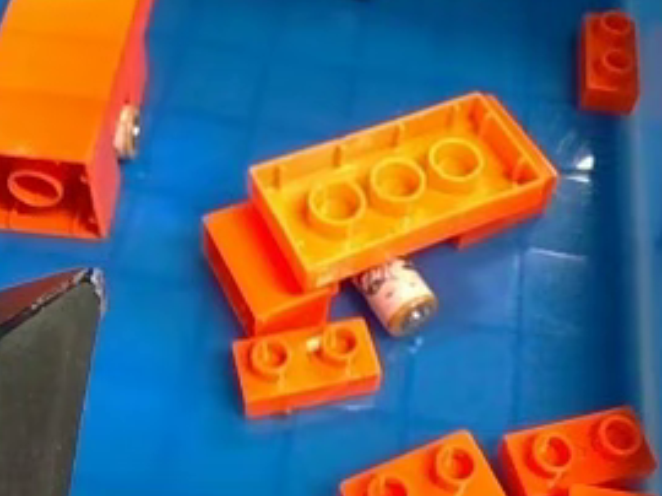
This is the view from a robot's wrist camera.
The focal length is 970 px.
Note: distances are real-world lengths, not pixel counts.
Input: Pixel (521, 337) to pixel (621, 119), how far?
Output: roughly 7 centimetres
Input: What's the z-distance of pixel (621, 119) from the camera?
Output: roughly 25 centimetres
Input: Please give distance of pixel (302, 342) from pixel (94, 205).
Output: roughly 6 centimetres
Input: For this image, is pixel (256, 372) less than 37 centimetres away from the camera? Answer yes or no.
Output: yes
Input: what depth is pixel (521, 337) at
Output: roughly 22 centimetres
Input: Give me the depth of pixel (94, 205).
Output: roughly 21 centimetres
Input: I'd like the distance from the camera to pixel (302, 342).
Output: roughly 20 centimetres
